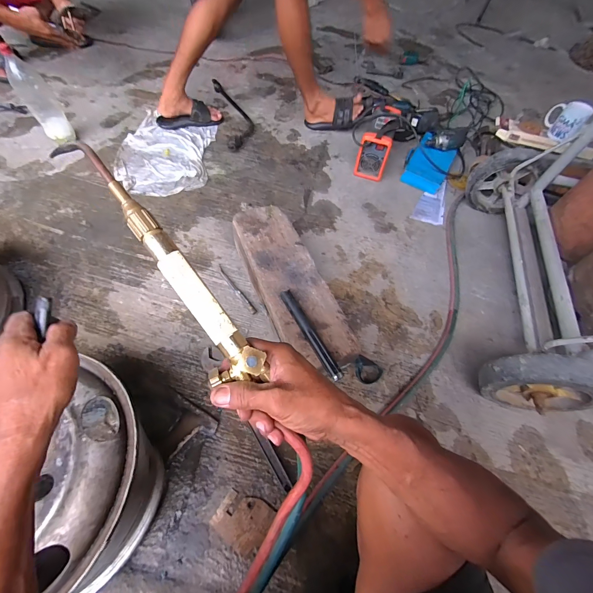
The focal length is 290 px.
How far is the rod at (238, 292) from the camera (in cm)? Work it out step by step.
Opposite edges: (218, 267), (256, 312)
Real size ≈ 17.6 cm
Size in the image = sqrt((256 - 218)^2 + (312 - 267)^2) = 59 px
Distance from the camera = focal length * real size / size in the image = 290 * 17.6 / 59 = 86.5 cm
